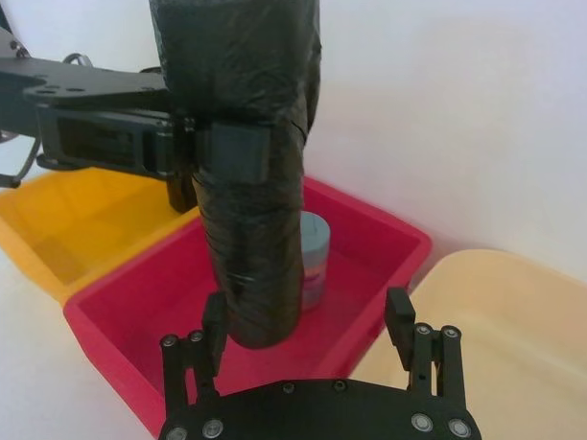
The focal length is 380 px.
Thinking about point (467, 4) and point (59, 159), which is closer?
point (59, 159)

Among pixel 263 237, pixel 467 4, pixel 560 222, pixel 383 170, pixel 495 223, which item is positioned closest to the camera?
pixel 263 237

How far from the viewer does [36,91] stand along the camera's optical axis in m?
0.123

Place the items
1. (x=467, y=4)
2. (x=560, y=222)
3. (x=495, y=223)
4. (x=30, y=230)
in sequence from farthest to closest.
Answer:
(x=30, y=230), (x=495, y=223), (x=560, y=222), (x=467, y=4)

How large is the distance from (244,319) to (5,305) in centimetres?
29.3

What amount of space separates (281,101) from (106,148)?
59mm

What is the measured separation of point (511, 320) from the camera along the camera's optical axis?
0.310m

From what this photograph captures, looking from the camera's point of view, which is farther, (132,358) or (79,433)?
(132,358)

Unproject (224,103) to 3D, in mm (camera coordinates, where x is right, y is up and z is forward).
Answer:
(-21, 36, 117)

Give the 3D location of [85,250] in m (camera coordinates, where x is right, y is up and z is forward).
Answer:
(-0.220, -0.033, 0.395)

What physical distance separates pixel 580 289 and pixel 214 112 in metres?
0.283

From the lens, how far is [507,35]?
22.5cm

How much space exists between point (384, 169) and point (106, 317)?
0.857 feet

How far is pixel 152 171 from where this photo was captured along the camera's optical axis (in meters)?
0.122

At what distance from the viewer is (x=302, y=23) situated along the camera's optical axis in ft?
0.352

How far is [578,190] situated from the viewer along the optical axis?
243mm

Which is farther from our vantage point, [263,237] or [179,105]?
[263,237]

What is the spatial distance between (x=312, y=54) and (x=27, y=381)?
334mm

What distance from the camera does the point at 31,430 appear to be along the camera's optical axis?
270 millimetres

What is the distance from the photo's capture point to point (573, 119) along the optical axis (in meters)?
0.225

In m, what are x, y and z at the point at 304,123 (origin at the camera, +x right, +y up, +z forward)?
(0.004, 0.034, 0.132)

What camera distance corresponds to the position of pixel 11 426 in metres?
0.273

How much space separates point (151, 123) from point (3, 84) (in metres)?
0.084
